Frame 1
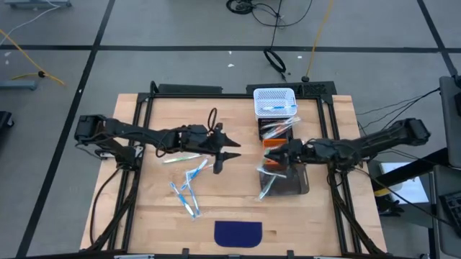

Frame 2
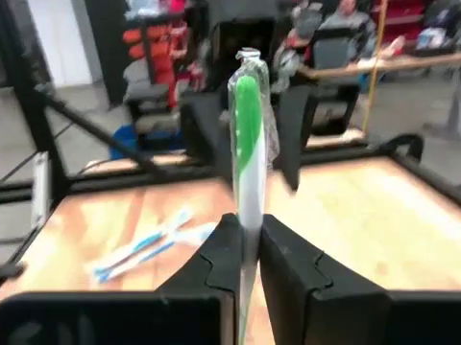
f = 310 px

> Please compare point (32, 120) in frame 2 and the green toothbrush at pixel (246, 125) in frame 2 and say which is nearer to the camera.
green toothbrush at pixel (246, 125) in frame 2
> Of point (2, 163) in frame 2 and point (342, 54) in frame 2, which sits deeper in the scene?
point (2, 163) in frame 2
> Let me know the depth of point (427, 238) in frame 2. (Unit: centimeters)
45.8
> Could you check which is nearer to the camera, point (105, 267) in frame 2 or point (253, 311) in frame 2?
point (253, 311) in frame 2
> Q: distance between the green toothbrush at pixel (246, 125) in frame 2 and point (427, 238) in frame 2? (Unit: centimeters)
46.1
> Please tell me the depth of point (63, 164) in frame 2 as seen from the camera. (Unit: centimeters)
62.9
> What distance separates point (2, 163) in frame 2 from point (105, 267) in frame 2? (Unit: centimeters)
322.3
